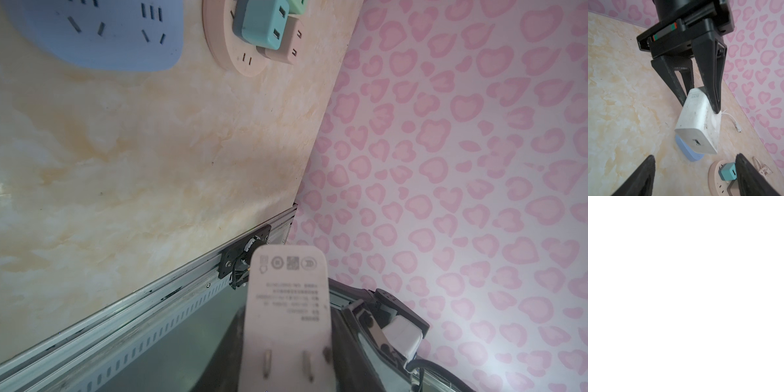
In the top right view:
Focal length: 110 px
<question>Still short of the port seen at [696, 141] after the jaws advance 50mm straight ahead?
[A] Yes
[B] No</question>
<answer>[B]</answer>
